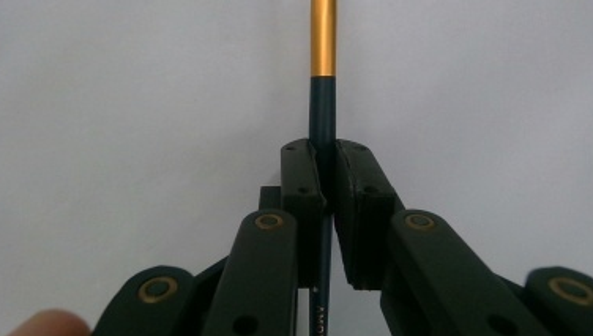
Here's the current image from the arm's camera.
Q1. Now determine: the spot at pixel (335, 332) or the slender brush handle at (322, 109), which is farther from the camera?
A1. Probably the spot at pixel (335, 332).

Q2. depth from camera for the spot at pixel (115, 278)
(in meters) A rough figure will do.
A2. Somewhere near 0.12 m.

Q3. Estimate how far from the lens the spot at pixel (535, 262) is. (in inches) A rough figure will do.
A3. It's 6 in away.

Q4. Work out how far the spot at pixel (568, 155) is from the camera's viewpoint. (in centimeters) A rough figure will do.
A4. About 14 cm from the camera.

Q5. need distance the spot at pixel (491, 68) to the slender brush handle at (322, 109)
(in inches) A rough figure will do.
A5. I get 3 in.

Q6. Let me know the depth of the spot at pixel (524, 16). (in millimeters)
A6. It's roughly 129 mm from the lens.

